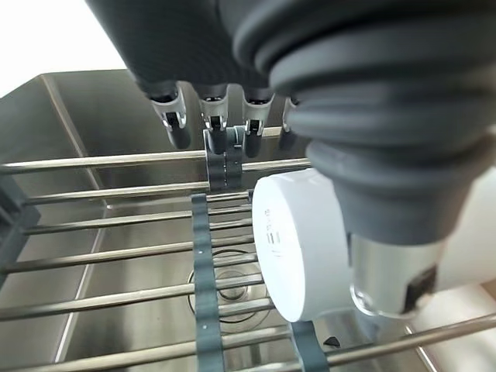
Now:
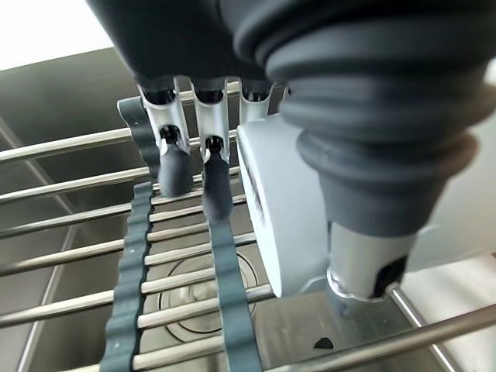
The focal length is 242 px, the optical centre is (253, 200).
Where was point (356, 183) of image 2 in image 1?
on the gripper
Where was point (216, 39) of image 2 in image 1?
on the gripper
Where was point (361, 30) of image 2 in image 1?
on the gripper
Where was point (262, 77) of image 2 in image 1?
on the gripper
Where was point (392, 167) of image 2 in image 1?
on the gripper
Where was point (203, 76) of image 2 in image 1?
on the gripper
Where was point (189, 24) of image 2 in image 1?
on the gripper
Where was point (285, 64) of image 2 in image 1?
on the gripper
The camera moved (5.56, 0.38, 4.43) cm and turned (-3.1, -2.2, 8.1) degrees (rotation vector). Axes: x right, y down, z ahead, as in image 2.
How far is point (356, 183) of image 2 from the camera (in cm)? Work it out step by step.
Same point in image 1: it moves with the camera, so can't triangulate
Depth ≈ 5.4 cm
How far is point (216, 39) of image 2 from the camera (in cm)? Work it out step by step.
Same point in image 1: it moves with the camera, so can't triangulate
Depth ≈ 7.0 cm
